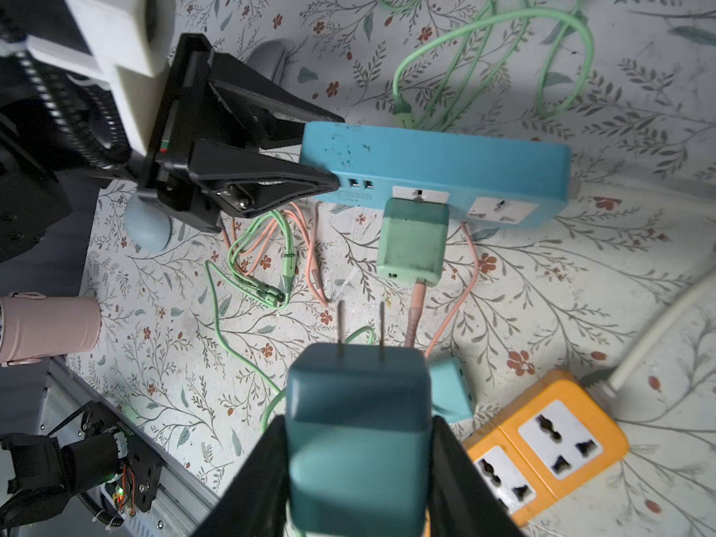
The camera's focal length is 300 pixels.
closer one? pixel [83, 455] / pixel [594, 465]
Pixel [594, 465]
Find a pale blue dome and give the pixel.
[147, 228]
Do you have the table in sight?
Yes
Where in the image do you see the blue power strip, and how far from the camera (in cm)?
[434, 158], 16.0 centimetres
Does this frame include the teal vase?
No
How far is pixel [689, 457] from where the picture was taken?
18.3 centimetres
